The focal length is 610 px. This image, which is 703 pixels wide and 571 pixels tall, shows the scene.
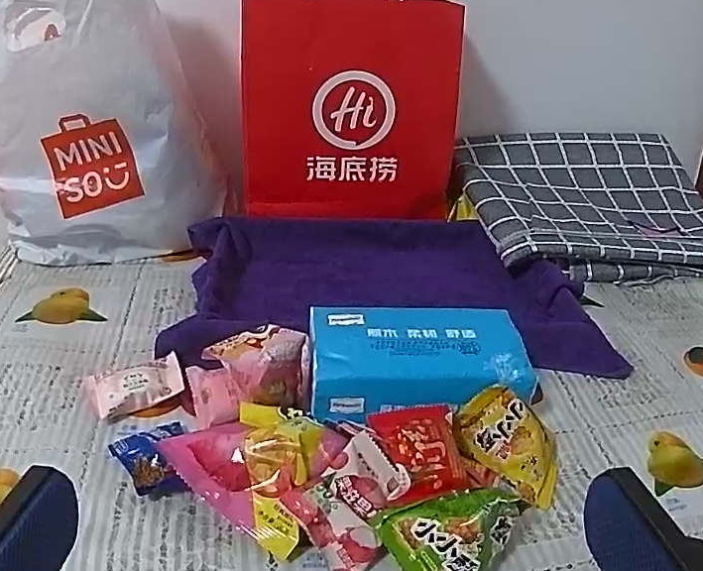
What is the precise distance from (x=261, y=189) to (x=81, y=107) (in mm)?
208

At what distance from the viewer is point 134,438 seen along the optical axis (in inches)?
15.01

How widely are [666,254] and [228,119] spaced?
1.747 ft

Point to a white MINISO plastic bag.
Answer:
(76, 126)

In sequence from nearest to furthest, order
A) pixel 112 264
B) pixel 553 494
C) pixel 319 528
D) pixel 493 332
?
pixel 319 528
pixel 553 494
pixel 493 332
pixel 112 264

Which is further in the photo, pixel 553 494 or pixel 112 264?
pixel 112 264

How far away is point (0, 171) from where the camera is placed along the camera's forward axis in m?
0.541

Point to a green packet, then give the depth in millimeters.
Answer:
(448,547), 294 millimeters

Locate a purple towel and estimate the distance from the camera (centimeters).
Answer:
(374, 275), 60.8 centimeters

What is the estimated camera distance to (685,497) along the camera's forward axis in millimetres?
364

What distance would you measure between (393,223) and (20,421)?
419 millimetres

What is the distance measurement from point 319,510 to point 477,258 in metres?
0.389

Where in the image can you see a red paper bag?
(351,106)

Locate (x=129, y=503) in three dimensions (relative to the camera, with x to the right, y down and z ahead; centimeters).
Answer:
(-13.8, 13.6, 34.7)

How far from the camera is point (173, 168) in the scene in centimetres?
57.5

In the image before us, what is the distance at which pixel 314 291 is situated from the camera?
57.8 cm

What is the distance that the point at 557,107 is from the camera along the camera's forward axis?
74.8 cm

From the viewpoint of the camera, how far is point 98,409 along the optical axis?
406 millimetres

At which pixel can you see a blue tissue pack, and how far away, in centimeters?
[418, 359], 40.4 centimeters

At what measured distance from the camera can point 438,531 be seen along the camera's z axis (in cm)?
29.9

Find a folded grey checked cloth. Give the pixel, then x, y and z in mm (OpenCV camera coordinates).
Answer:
(592, 205), at (289, -96, 688)

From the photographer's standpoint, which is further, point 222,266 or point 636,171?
point 636,171

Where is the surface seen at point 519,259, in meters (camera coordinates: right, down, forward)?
(0.167, -0.026, 0.593)
